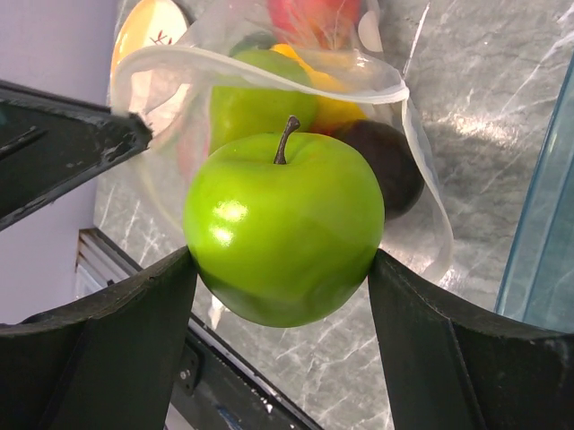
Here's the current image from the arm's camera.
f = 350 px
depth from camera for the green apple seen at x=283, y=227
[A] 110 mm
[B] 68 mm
A

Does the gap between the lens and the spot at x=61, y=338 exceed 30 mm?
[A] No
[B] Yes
B

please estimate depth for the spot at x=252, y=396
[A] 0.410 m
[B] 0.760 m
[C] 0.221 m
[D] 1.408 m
A

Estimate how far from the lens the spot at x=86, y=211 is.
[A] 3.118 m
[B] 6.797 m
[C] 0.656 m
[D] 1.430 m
C

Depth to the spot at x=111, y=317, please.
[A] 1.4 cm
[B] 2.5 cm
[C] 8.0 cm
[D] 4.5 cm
C

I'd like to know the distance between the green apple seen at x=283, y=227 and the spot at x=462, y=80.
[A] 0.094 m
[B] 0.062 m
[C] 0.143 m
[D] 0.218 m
D

